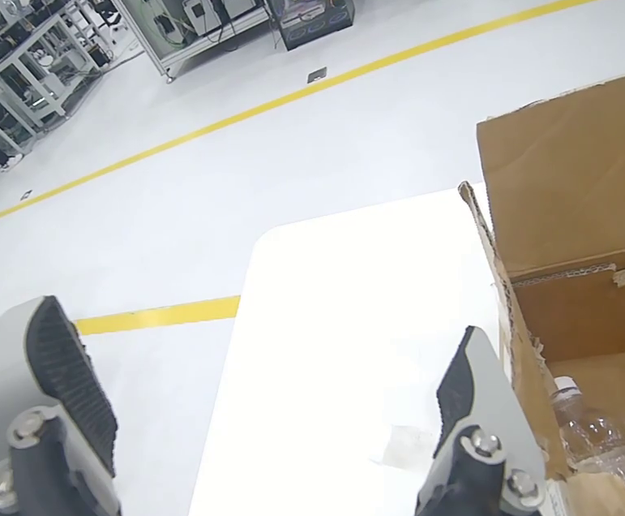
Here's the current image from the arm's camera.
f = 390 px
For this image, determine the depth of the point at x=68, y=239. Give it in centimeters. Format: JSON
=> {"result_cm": 236.0}
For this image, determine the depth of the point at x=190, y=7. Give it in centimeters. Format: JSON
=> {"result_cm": 298.0}
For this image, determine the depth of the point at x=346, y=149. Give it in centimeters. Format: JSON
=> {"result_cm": 182.8}
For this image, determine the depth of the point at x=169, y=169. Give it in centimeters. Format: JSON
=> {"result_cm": 238.1}
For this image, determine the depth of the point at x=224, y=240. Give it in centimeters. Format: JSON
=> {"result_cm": 175.2}
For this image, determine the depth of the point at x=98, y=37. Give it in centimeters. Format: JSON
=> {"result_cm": 483.5}
